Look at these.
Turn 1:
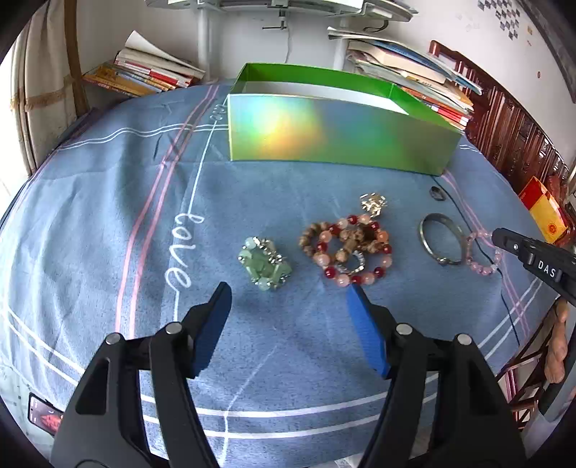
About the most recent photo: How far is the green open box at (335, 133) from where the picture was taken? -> 19.7cm
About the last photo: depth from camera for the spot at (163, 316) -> 11.2cm
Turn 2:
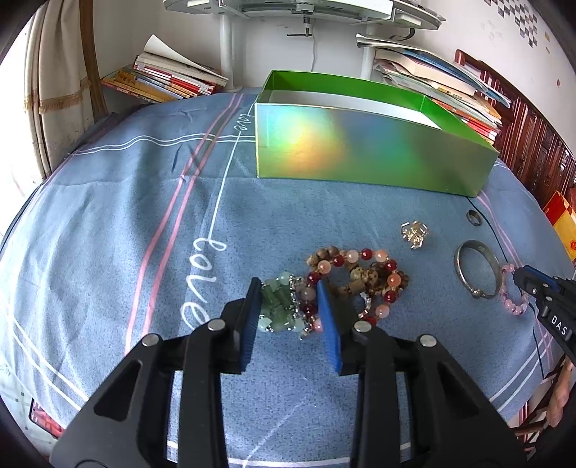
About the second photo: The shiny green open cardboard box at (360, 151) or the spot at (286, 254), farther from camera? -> the shiny green open cardboard box at (360, 151)
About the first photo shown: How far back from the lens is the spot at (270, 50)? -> 45.0cm
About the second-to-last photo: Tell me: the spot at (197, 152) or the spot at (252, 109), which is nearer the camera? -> the spot at (252, 109)
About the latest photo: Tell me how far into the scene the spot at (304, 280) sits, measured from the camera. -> 12.3cm
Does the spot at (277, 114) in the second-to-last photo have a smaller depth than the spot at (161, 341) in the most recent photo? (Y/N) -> N
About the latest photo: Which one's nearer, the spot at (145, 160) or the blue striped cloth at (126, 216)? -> the blue striped cloth at (126, 216)
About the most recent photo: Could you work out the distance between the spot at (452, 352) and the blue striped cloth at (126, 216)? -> 27.4cm
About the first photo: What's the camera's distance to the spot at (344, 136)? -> 20.0cm
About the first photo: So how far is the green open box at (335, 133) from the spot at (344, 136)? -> 1.1cm
